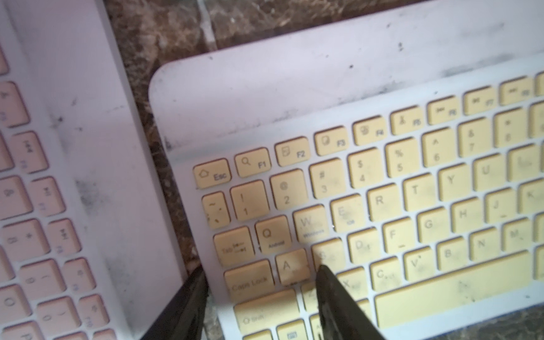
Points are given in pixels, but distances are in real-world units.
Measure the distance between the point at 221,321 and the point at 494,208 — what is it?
135 mm

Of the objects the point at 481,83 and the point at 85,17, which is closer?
the point at 85,17

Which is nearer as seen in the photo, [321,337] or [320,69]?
[320,69]

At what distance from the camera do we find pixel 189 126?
0.260ft

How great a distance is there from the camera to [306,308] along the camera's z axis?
10.1 centimetres

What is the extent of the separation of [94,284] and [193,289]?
0.150 ft

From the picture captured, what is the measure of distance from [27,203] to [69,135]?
0.031m

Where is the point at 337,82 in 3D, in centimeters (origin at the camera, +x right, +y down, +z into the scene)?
(2.6, -3.3, 8.3)

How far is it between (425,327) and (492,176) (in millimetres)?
77

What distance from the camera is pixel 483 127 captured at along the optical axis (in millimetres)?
93

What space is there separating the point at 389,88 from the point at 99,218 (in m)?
0.125

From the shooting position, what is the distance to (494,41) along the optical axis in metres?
0.088

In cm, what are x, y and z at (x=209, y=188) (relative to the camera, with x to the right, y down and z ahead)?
(-2.6, 0.7, 8.4)

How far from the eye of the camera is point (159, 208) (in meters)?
0.085

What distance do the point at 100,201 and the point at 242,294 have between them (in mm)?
69

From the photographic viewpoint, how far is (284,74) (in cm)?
8.0

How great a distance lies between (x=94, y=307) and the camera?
8.8 centimetres

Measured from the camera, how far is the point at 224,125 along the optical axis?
3.18 inches

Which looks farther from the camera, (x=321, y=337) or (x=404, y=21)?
(x=321, y=337)

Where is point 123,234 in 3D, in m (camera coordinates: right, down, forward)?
(-0.061, 0.025, 0.084)

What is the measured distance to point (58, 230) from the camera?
0.259ft
